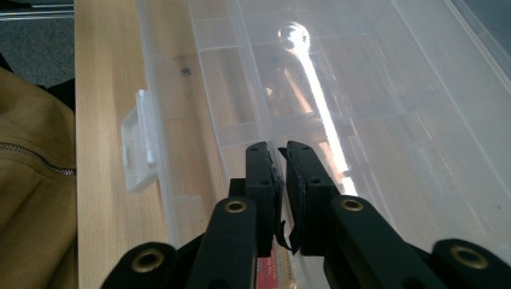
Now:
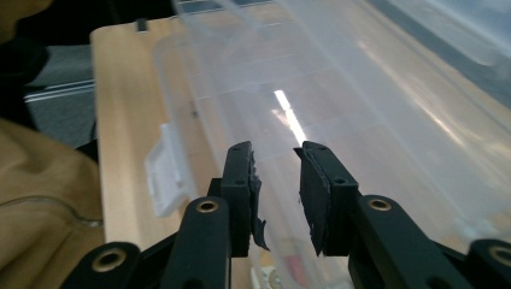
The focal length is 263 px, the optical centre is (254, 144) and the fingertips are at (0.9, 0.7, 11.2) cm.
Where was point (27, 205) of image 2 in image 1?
out of view
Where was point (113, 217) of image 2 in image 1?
[86, 178]
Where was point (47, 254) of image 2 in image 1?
[13, 204]
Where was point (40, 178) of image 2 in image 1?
[2, 122]
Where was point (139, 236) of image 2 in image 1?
[112, 201]
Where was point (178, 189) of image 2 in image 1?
[151, 170]
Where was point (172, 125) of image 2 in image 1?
[150, 94]
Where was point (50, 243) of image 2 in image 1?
[17, 193]
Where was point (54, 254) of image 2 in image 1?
[23, 203]
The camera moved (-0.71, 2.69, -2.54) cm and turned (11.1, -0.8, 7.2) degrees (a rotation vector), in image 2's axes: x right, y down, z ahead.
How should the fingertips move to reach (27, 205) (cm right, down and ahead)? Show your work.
Match in image 1: out of view, so can't triangulate
Estimated depth ≈ 22.7 cm
Right of the camera ≈ -19.9 cm
Down from the camera ≈ 5.3 cm
From the fingertips = (right, down, depth) - fingertips = (-19.9, 5.3, 22.7) - (0.9, 0.7, 11.2) = (-20.8, 4.6, 11.5) cm
Between the fingers? no
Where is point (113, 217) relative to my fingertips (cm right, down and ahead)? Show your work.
Match in image 1: (86, 178)
Lens distortion: small
With the camera's turn undone = (86, 178) rotated by (-11.1, 0.8, -7.2) degrees = (91, 253)
Shift in y = 253 - 217 = 36 px
Pixels from centre = 253 - 144 = 109 px
Depth = (focal length · move down - pixels from centre · move ahead) / shift = (263 · 2.69 - 109 · (-2.54)) / 36 = (707.47 - (-276.86)) / 36 = 984.33 / 36 = 27.3 cm
Right of the camera ≈ -14.8 cm
Down from the camera ≈ 7.7 cm
From the fingertips = (right, down, depth) - fingertips = (-14.8, 7.7, 27.3) - (0.9, 0.7, 11.2) = (-15.7, 7.0, 16.1) cm
Between the fingers? no
